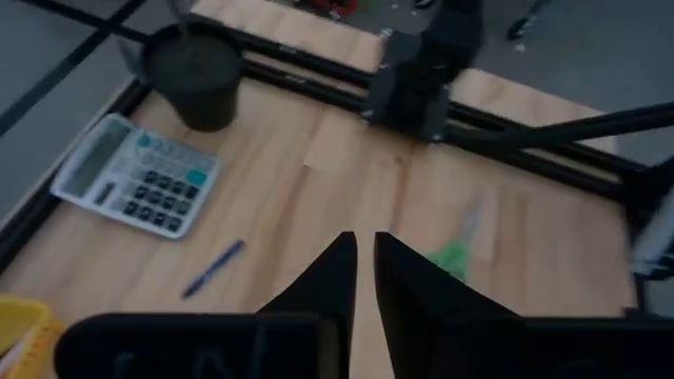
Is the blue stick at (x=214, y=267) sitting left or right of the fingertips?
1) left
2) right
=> 1)
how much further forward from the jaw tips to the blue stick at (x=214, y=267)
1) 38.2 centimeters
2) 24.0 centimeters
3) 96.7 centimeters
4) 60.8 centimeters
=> 2)
